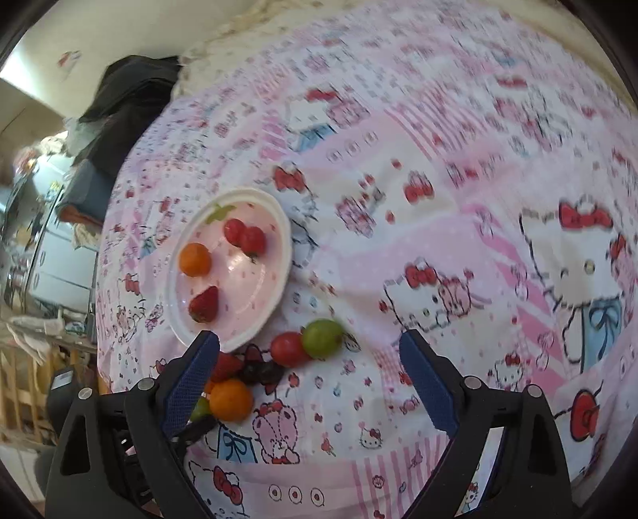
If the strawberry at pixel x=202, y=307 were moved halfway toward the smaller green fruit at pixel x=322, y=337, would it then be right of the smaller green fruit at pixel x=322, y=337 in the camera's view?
No.
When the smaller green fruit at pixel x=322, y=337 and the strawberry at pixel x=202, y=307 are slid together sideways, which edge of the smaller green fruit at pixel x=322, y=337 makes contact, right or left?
Left.
